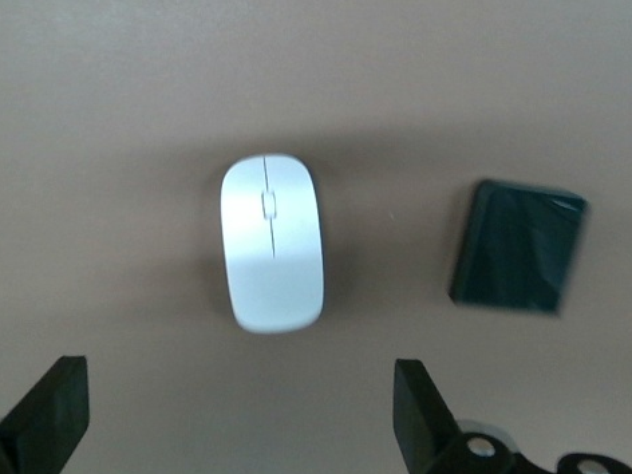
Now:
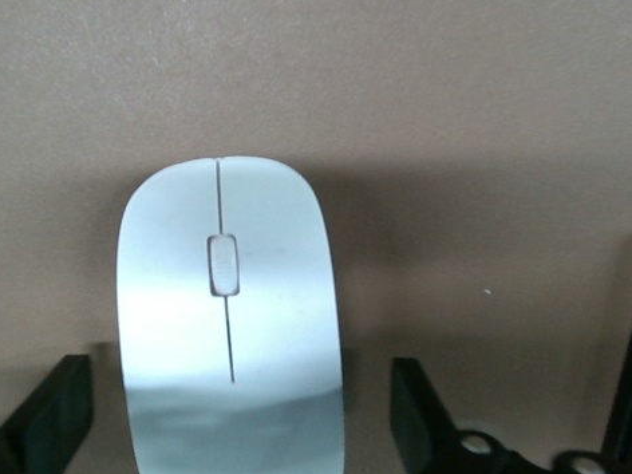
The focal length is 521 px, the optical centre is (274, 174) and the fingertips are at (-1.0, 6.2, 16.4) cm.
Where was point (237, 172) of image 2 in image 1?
[273, 163]
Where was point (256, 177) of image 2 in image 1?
[282, 165]
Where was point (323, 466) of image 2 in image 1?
[314, 295]
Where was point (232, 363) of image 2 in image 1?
[274, 249]
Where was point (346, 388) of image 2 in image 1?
[323, 265]
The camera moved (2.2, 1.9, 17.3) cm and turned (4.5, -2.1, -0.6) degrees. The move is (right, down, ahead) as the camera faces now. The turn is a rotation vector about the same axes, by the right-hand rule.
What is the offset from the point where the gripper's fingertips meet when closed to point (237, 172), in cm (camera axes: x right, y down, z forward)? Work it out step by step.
Same point in image 1: (273, 163)
Lens distortion: small
Without the rotation = (273, 163) rotated by (-4.5, 2.1, 0.6) degrees = (292, 204)
Shift in x = 292 - 237 = 55 px
Pixels from centre = 292 - 274 = 18 px
Depth = (focal length * move right - pixels from centre * move ahead) / shift = (521 * 2.2 - 18 * 17.3) / 55 = (1146.2 - 311.4) / 55 = 834.8 / 55 = 15.2 cm
Right of the camera = (x - centre x) * depth / focal length = (237 - 274) * 15.2 / 521 = -1.1 cm
Down from the camera = (y - centre y) * depth / focal length = (172 - 174) * 15.2 / 521 = -0.1 cm
Offset = (right, down, depth) - fingertips = (-1.1, -0.1, 15.2) - (-1.0, 6.2, 16.4) = (-0.1, -6.3, -1.2) cm
Would closing now pinch that exact spot? no
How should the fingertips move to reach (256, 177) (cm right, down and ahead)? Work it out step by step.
Same point in image 1: (282, 165)
Lens distortion: small
Without the rotation = (282, 165) rotated by (-4.5, 2.1, 0.6) degrees = (301, 206)
Shift in x = 301 - 256 = 45 px
Pixels from centre = 301 - 274 = 27 px
Depth = (focal length * move right - pixels from centre * move ahead) / shift = (521 * 2.2 - 27 * 17.3) / 45 = (1146.2 - 467.1) / 45 = 679.1 / 45 = 15.1 cm
Right of the camera = (x - centre x) * depth / focal length = (256 - 274) * 15.1 / 521 = -0.5 cm
Down from the camera = (y - centre y) * depth / focal length = (177 - 174) * 15.1 / 521 = 0.1 cm
Offset = (right, down, depth) - fingertips = (-0.5, 0.1, 15.1) - (-1.0, 6.2, 16.4) = (0.5, -6.1, -1.3) cm
Would closing now pinch that exact spot? no
